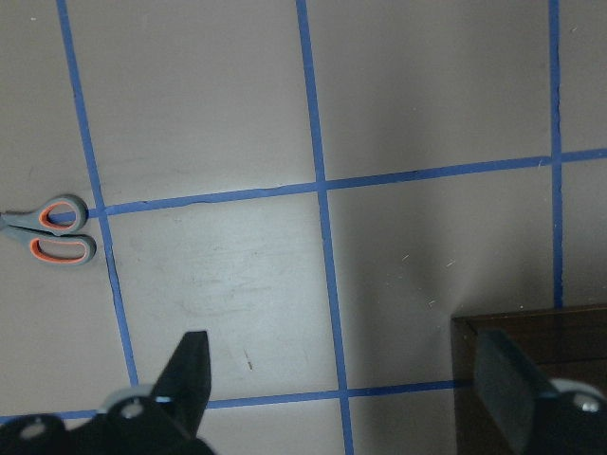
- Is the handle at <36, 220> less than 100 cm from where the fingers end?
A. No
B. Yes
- B
